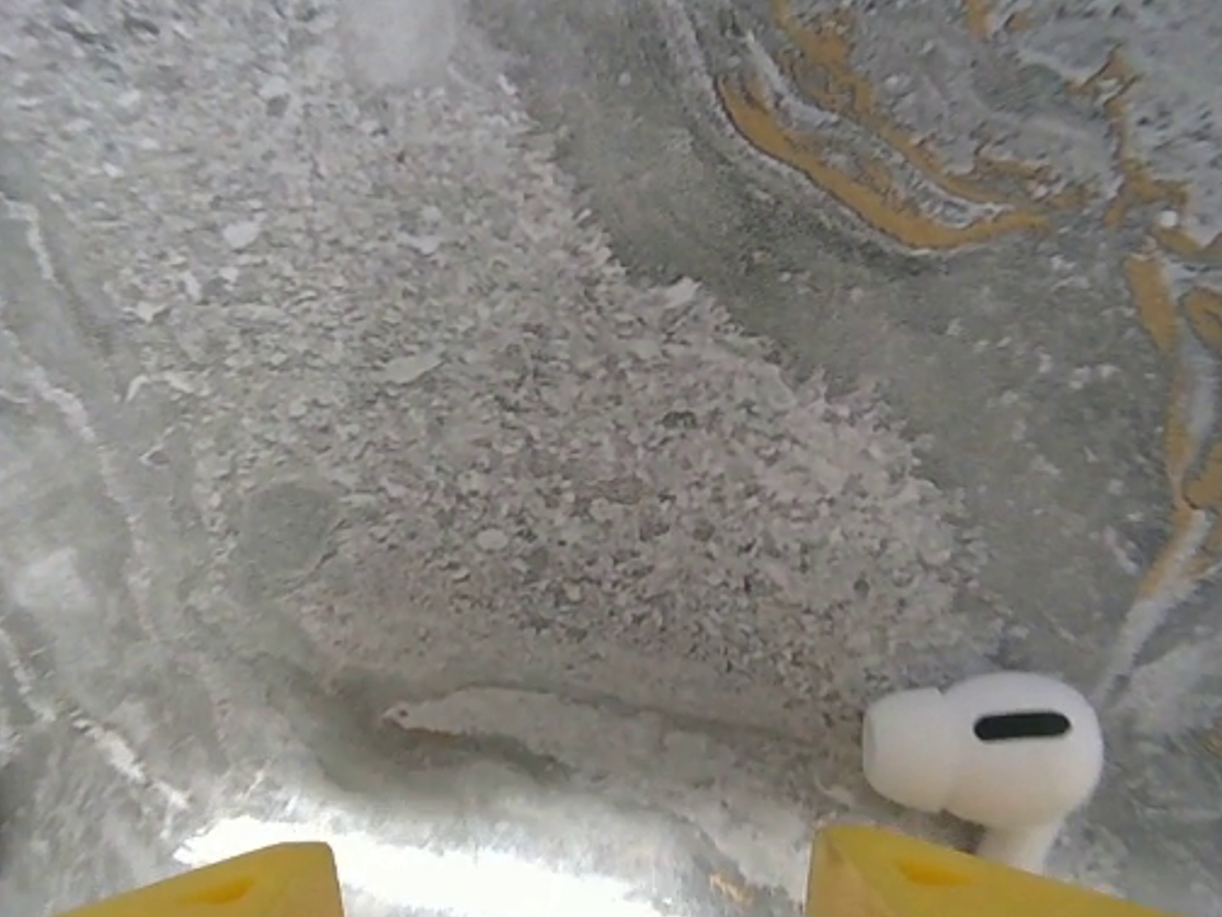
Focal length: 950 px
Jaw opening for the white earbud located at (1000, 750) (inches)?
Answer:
0.9 inches
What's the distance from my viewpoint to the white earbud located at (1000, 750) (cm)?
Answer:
10.1 centimeters
